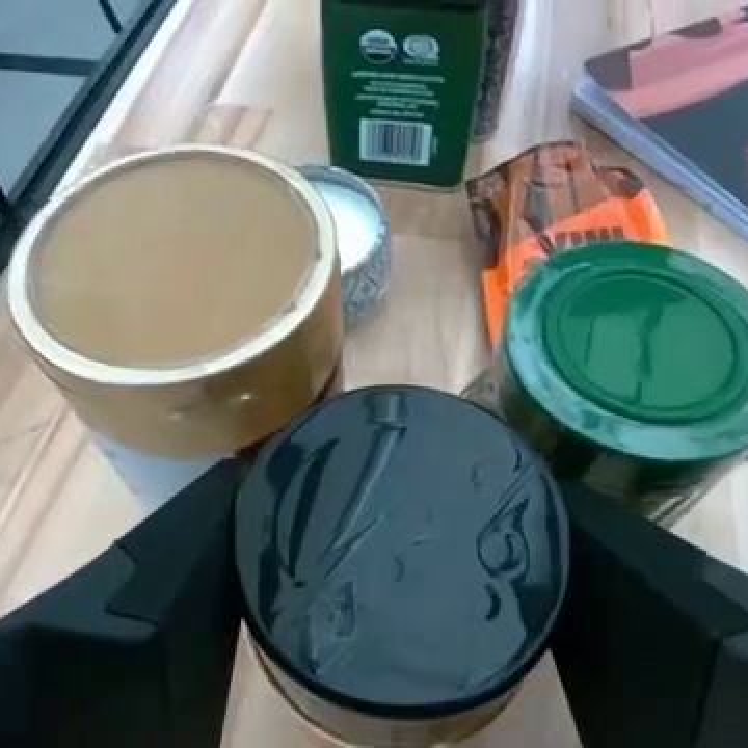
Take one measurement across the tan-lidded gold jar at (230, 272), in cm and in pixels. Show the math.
True span ~ 5.5 cm
Opposite edges: (57, 381), (326, 213)
Span in the image = sqrt((326 - 57)**2 + (381 - 213)**2) = 317 px
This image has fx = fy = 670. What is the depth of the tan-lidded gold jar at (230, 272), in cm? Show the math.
Depth = focal length * true span / span in the image = 670 * 5.5 / 317 = 11.6 cm
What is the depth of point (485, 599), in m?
0.083
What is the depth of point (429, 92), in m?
0.249
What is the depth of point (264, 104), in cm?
32.3
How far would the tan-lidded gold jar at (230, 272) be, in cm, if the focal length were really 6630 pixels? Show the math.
Depth = focal length * true span / span in the image = 6630 * 5.5 / 317 = 115.0 cm
